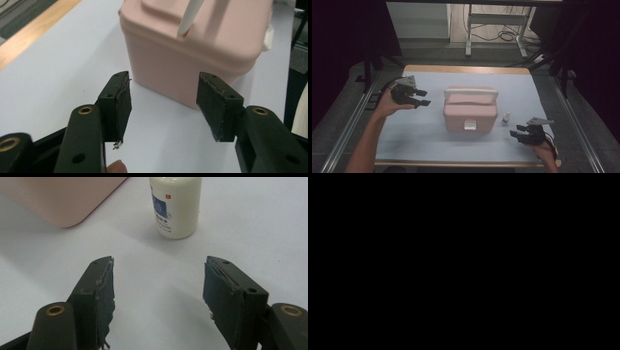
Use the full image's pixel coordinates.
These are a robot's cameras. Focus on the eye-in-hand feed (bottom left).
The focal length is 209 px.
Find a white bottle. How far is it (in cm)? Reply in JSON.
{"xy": [175, 190], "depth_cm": 11.5}
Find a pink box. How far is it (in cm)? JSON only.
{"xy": [54, 178], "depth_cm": 13.8}
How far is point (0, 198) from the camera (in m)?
0.22
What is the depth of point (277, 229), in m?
0.14
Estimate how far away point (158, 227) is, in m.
0.15
